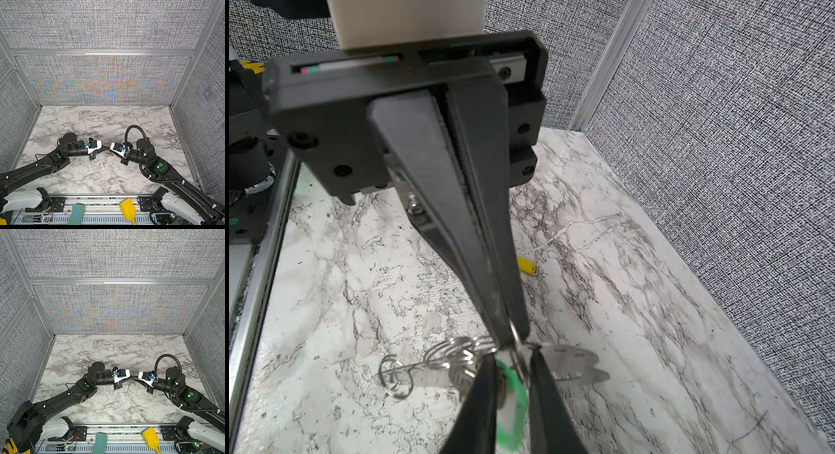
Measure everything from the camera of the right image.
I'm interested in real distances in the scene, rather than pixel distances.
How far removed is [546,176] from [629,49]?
0.443 m

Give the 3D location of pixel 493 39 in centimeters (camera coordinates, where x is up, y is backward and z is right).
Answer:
(7.0, -10.2, -1.6)

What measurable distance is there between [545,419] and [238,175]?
17.73 inches

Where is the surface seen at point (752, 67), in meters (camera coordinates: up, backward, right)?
(0.284, -0.521, 0.416)

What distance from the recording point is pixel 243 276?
0.910 ft

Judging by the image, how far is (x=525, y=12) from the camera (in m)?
0.615

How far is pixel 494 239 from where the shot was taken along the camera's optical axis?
0.271 feet

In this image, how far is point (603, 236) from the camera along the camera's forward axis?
1.825ft

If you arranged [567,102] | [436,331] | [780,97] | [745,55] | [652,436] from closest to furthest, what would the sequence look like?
[436,331] < [652,436] < [780,97] < [745,55] < [567,102]

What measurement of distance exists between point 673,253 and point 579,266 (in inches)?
10.27

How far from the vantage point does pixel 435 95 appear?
0.087 m

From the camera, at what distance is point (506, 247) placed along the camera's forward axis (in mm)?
84

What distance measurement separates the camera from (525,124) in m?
0.132

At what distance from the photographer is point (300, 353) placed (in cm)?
25.8

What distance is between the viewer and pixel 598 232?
0.561 m

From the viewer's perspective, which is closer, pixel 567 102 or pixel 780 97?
pixel 780 97

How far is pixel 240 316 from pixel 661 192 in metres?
0.779

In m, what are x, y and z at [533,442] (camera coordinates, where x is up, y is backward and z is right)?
(-0.060, -0.082, 0.000)

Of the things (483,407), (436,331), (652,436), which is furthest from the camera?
(652,436)

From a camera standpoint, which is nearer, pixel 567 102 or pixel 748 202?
pixel 748 202

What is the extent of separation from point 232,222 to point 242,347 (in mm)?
153

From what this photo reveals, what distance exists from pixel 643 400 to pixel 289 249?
489 millimetres

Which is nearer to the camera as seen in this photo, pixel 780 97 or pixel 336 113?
pixel 336 113
